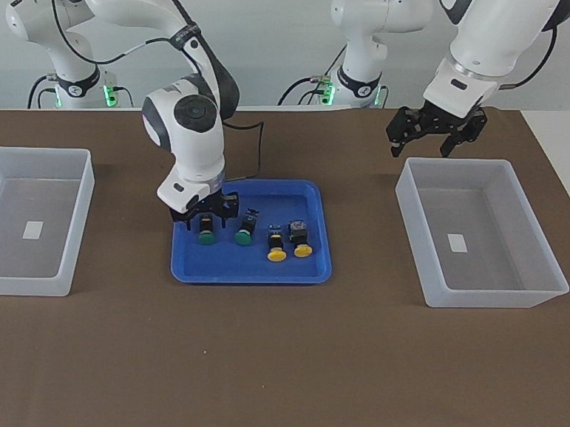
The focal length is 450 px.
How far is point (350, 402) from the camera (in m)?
0.813
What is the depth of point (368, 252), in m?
0.996
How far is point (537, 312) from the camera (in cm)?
92.2
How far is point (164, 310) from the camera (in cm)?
90.8
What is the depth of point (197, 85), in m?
0.790
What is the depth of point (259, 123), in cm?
122.3
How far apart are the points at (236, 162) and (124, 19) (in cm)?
47.1
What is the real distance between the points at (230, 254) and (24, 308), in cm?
43.2
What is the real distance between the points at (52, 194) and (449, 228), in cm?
91.9
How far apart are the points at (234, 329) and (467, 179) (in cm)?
67.8
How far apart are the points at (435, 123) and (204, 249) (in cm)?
51.7
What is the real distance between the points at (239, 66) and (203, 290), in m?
1.243
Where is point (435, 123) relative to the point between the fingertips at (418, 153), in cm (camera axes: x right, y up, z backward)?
-1.0, 4.1, 8.3
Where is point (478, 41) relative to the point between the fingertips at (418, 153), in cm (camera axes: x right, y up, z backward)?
-2.1, 12.2, 22.5
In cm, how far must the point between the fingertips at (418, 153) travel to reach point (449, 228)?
31.3
